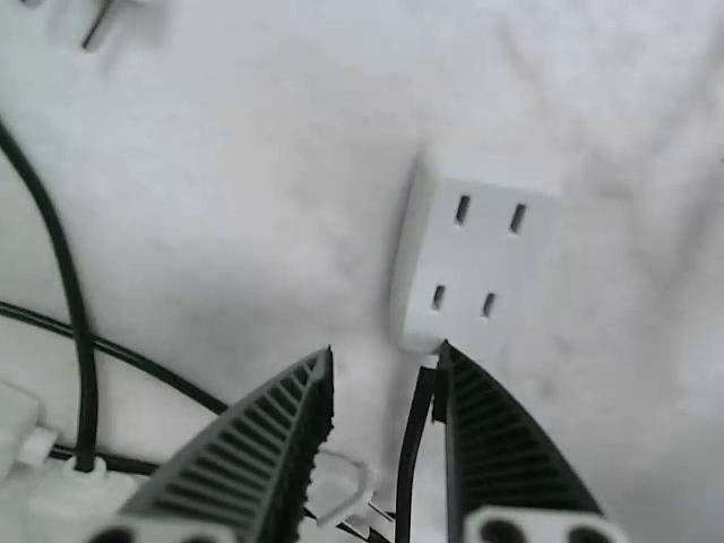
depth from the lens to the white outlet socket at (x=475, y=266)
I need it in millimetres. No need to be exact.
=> 128 millimeters.
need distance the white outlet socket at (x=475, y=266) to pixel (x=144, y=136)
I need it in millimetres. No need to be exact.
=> 86 millimeters.
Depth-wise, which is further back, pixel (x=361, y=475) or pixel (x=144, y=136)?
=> Pixel (x=361, y=475).
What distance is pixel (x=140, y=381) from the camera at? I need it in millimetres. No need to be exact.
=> 154 millimeters.
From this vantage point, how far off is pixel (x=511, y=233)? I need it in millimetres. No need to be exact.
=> 125 millimeters.
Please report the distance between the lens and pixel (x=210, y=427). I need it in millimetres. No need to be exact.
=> 95 millimeters.
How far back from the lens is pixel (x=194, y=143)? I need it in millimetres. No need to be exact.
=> 122 millimeters.
